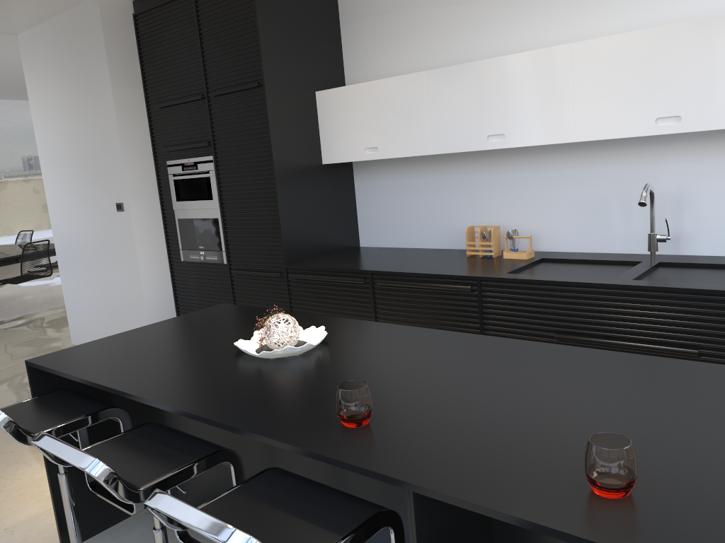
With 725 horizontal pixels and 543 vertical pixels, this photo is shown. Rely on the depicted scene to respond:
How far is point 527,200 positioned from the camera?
3991mm

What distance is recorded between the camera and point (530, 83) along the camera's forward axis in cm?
348

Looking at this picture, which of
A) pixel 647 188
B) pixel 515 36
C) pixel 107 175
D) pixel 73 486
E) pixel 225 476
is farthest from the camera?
pixel 107 175

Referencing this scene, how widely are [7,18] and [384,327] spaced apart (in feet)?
14.7

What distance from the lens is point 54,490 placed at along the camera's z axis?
2.63m

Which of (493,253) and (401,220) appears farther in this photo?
(401,220)

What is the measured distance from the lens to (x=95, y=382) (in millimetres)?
2169

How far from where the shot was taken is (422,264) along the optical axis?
3.92 metres

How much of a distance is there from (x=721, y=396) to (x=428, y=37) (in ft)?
10.7

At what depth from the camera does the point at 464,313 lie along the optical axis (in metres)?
3.50

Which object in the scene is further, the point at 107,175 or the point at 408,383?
the point at 107,175

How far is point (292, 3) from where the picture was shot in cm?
429

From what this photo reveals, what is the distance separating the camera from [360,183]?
4836 mm

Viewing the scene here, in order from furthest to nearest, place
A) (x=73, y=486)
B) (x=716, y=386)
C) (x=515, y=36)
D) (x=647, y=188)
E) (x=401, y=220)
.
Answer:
(x=401, y=220) > (x=515, y=36) > (x=647, y=188) > (x=73, y=486) > (x=716, y=386)

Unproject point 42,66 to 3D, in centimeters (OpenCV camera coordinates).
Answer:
(-278, -179, 545)

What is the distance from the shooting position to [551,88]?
3.41 m

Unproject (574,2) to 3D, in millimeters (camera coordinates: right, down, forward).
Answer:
(1209, -1536, 3579)

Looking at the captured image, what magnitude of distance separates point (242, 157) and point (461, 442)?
11.0 feet

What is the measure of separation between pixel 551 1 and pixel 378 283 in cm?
193

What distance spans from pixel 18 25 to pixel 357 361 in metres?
4.91

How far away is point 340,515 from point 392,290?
7.94 feet

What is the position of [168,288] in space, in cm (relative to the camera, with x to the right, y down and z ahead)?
(-163, 15, 526)

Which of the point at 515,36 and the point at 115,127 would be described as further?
the point at 115,127
